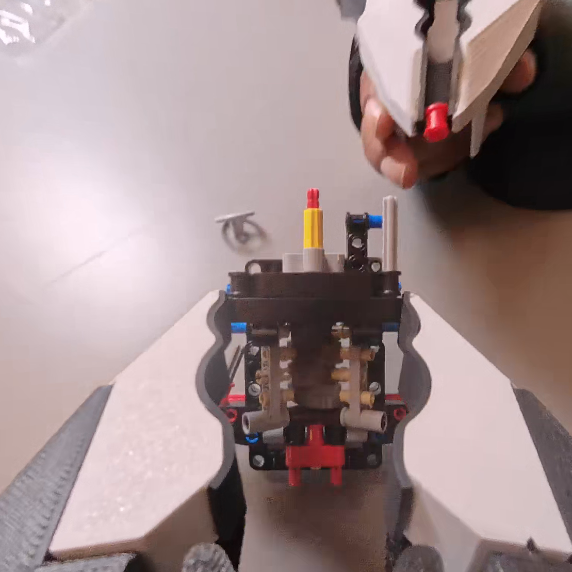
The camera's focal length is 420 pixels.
Say the depth of the spot at (196,287). Roughly is fine. Reply in plain English.
Looking through the camera, the spot at (196,287) is about 9 inches away.

how far the spot at (545,395) from the spot at (231,71)
Roughly is fine. Reply in plain English.
distance from the spot at (545,395) to the spot at (231,71) is roughly 13 inches

Which is nearer in depth, the spot at (231,71) or the spot at (156,302)? Reply in plain English.
In the depth comparison of the spot at (231,71) and the spot at (156,302), the closer one is the spot at (156,302).

Does the spot at (164,134) sit beyond the 5.2 inches mark from the camera?
Yes

How far into the scene is the spot at (202,412), counting from the camera? Roughly is fine. Reply in plain English.
From the lens, the spot at (202,412) is about 3 inches away.

depth check: the spot at (545,395) beyond the spot at (28,532)?
Yes

What is the direct line distance between the spot at (164,134) and the spot at (28,532)? Roughly is fine. Reply in plain English.
A straight line from the spot at (164,134) to the spot at (28,532) would be 11 inches long.

Estimate the true distance between the spot at (196,287) and the spot at (202,412). Roughly is fine. Reply in plain English.
The Euclidean distance from the spot at (196,287) to the spot at (202,412) measures 6 inches.

